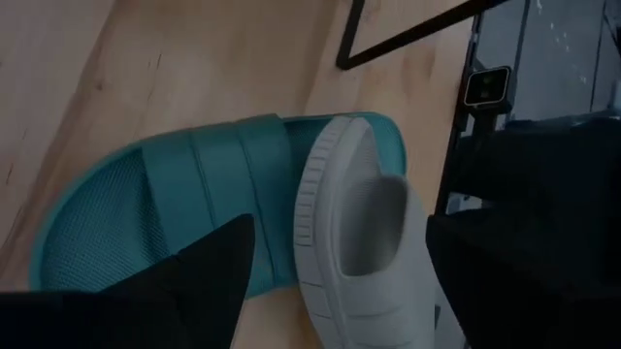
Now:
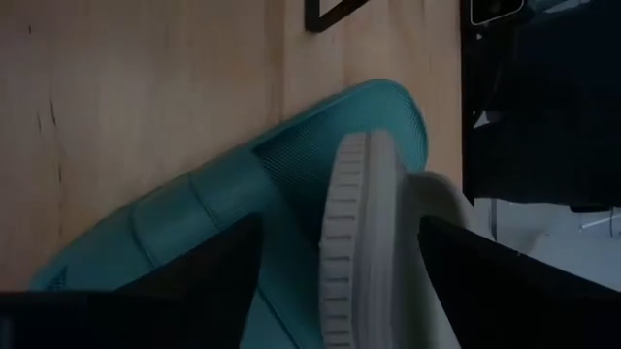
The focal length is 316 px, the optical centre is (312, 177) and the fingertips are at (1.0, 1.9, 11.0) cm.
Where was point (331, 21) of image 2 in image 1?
[355, 63]
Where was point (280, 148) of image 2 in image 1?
[296, 132]
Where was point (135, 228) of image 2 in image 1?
[192, 141]
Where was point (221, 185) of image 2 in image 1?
[255, 134]
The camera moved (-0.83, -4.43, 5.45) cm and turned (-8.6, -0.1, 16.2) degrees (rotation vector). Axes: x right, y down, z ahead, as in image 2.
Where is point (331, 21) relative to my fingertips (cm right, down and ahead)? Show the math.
Match in image 1: (355, 63)
Lens distortion: small
Corrected for the turn = (355, 63) rotated by (8.6, 0.1, -16.2) degrees = (316, -2)
Parallax in y = -2 - 21 = -23 px
Pixels from centre = -2 - 177 = -179 px
Depth = (focal length · move down - pixels from centre · move ahead) / parallax = (316 · (-4.43) - (-179) · 5.45) / (-23) = (-1399.88 - (-975.55)) / (-23) = -424.33 / (-23) = 18.4 cm
Right of the camera = (x - centre x) · depth / focal length = (331 - 312) · 18.4 / 316 = 1.1 cm
Down from the camera = (y - centre y) · depth / focal length = (21 - 177) · 18.4 / 316 = -9.1 cm
Offset = (right, down, depth) - fingertips = (1.1, -9.1, 18.4) - (1.0, 1.9, 11.0) = (0.1, -11.0, 7.4) cm
Between the fingers? no
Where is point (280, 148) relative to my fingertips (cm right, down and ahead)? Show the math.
Match in image 1: (296, 132)
Lens distortion: small
Corrected for the turn = (296, 132) rotated by (8.6, 0.1, -16.2) degrees = (277, 89)
Parallax in y = 89 - 148 = -59 px
Pixels from centre = 89 - 177 = -88 px
Depth = (focal length · move down - pixels from centre · move ahead) / parallax = (316 · (-4.43) - (-88) · 5.45) / (-59) = (-1399.88 - (-479.6)) / (-59) = -920.28 / (-59) = 15.6 cm
Right of the camera = (x - centre x) · depth / focal length = (280 - 312) · 15.6 / 316 = -1.6 cm
Down from the camera = (y - centre y) · depth / focal length = (148 - 177) · 15.6 / 316 = -1.4 cm
Offset = (right, down, depth) - fingertips = (-1.6, -1.4, 15.6) - (1.0, 1.9, 11.0) = (-2.6, -3.3, 4.6) cm
Between the fingers? no
